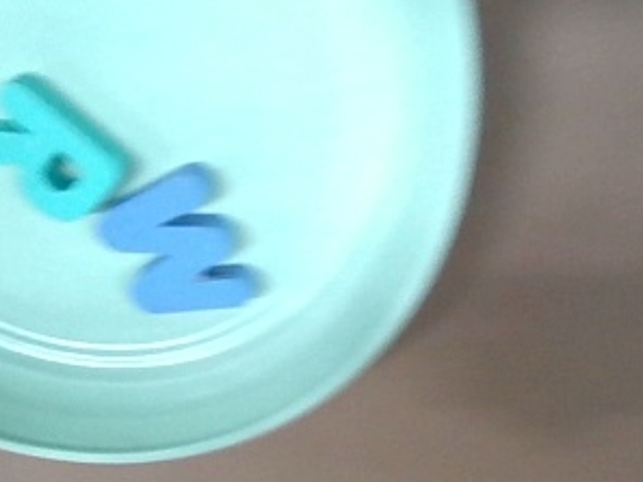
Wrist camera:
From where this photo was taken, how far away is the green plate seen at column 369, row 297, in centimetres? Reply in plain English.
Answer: The green plate seen at column 369, row 297 is at a depth of 20.1 centimetres.
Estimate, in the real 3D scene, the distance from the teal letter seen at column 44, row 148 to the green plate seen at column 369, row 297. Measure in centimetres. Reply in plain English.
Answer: The actual distance between the teal letter seen at column 44, row 148 and the green plate seen at column 369, row 297 is close to 8.6 centimetres.
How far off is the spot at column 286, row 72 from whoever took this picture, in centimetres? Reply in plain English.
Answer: The spot at column 286, row 72 sits 19.6 centimetres from the camera.
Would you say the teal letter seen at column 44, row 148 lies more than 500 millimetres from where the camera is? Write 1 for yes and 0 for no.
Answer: 0
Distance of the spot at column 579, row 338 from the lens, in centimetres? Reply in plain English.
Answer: The z-distance from the camera to the spot at column 579, row 338 is 22.1 centimetres.
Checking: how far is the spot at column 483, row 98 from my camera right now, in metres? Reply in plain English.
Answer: The camera is separated from the spot at column 483, row 98 by 0.197 metres.
